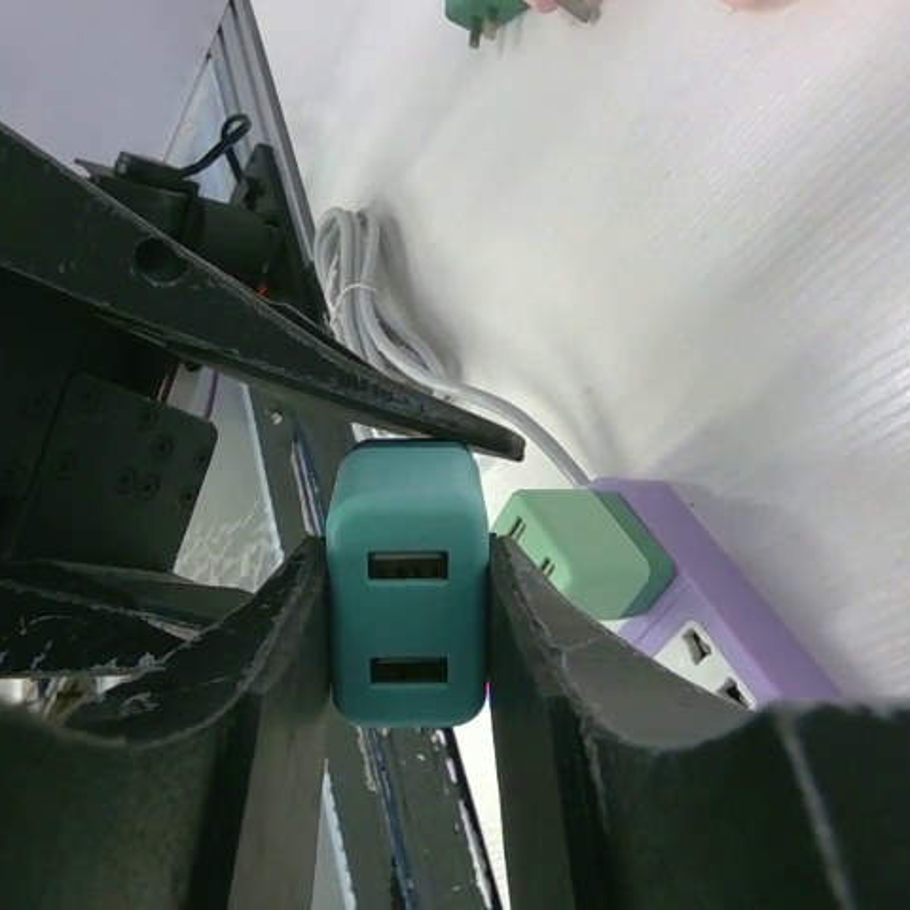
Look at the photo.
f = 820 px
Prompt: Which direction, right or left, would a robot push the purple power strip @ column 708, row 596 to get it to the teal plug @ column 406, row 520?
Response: left

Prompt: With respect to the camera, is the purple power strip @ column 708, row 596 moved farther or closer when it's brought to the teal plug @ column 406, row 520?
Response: closer

